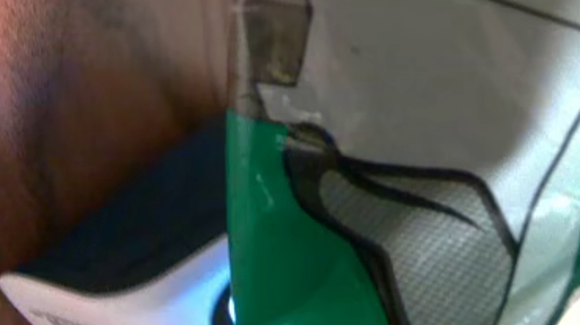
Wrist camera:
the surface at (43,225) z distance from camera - 168 mm
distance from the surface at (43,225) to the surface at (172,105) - 58 mm
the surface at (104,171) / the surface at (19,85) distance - 40 mm
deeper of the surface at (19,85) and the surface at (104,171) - The surface at (104,171)
